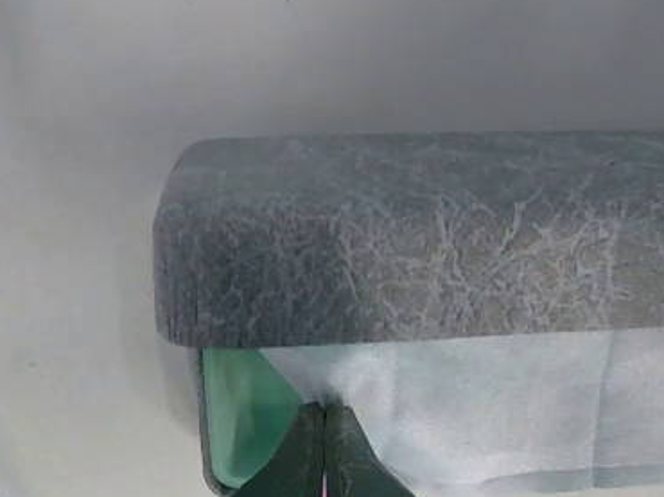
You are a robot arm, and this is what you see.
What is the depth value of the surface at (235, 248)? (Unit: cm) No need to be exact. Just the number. 8
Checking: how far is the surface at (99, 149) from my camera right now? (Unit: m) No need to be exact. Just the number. 0.15
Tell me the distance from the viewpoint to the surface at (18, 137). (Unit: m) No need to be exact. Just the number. 0.15
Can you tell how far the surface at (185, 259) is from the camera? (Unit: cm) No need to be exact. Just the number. 8
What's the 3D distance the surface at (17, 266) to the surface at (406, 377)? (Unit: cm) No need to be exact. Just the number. 9
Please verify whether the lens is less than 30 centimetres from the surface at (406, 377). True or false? true
